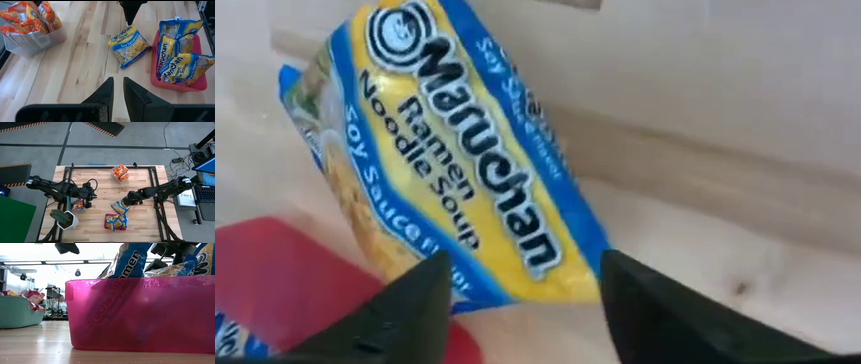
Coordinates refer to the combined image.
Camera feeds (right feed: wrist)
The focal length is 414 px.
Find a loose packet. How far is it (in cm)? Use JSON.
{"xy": [454, 153], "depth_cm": 13.2}
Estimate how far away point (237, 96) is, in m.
0.23
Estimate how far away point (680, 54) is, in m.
0.13
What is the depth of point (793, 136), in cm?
12.1
